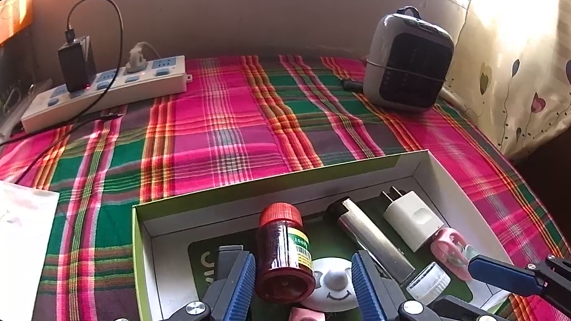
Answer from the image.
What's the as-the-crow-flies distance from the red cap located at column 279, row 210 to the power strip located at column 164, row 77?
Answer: 0.238 meters
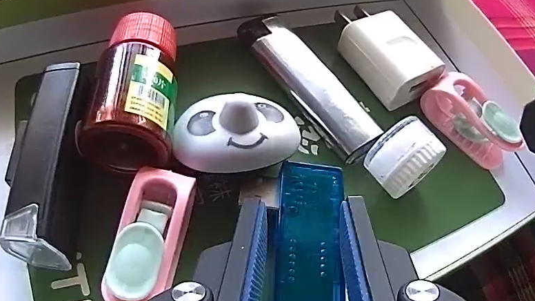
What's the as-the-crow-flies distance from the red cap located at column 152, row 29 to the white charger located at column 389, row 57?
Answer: 0.097 meters
